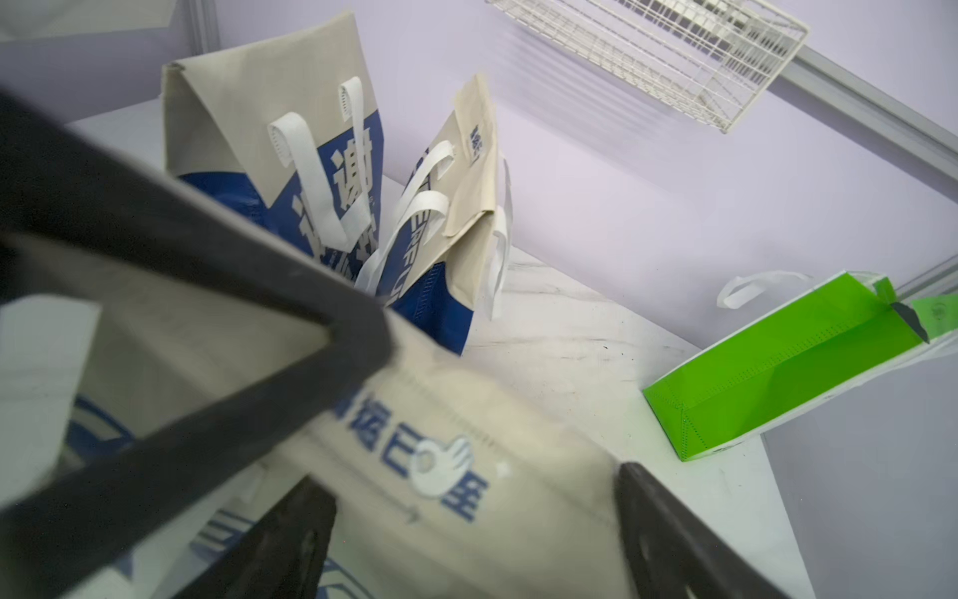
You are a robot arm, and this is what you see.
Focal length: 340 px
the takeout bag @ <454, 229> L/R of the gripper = left
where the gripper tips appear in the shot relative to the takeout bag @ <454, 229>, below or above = below
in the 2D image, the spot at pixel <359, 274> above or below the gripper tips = above
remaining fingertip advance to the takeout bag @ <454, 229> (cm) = 11.4
